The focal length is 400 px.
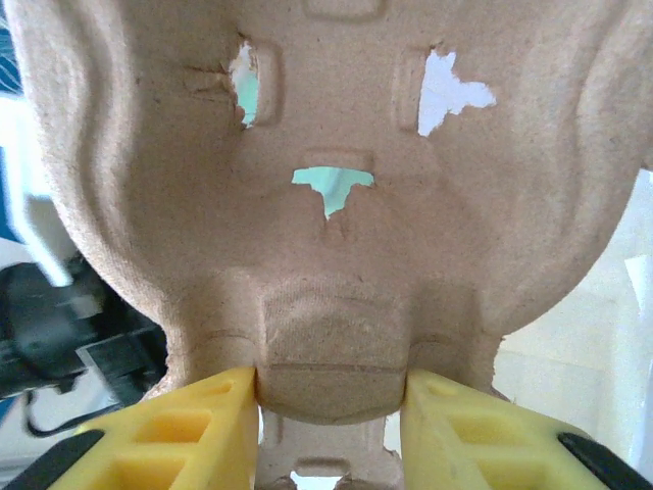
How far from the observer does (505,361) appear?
429mm

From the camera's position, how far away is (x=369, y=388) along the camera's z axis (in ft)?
0.28

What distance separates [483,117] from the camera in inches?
3.08

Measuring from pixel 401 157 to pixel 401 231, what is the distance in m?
0.02

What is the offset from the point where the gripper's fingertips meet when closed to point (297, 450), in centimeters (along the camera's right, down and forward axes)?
(-0.8, 1.7, 0.5)

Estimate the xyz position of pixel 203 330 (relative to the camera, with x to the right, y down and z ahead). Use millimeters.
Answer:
(-26, 19, 87)

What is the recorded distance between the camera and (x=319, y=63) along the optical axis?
7.8 centimetres

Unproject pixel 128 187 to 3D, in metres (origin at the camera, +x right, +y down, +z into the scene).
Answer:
(-0.036, -0.011, 0.073)

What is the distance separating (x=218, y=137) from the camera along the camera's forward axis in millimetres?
84

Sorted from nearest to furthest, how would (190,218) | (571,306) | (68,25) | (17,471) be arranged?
1. (68,25)
2. (190,218)
3. (571,306)
4. (17,471)

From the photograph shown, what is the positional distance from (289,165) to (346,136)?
0.56 inches

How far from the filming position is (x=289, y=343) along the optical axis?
3.12 inches

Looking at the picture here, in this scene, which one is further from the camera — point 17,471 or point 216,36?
point 17,471

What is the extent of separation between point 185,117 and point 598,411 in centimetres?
45.3

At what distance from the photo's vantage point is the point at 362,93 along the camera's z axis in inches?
3.16

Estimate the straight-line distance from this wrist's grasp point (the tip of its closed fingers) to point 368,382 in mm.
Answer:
14

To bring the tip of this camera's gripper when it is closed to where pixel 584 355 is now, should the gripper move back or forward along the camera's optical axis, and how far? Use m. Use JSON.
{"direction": "forward", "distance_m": 0.302}

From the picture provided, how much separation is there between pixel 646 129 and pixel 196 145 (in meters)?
0.08

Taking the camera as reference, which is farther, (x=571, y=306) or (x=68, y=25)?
(x=571, y=306)

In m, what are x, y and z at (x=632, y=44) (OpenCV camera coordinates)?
(0.047, -0.031, 0.061)

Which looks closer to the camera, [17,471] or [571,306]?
[571,306]

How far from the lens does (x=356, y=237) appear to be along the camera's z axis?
0.08 meters

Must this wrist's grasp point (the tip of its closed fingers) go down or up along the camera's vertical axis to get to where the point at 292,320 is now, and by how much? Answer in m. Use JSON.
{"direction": "up", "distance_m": 0.019}

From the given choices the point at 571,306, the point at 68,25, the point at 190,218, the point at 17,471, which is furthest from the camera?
the point at 17,471

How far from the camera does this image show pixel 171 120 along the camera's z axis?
0.07 m

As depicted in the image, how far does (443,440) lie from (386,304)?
0.083 ft

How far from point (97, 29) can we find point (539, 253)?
0.280 feet
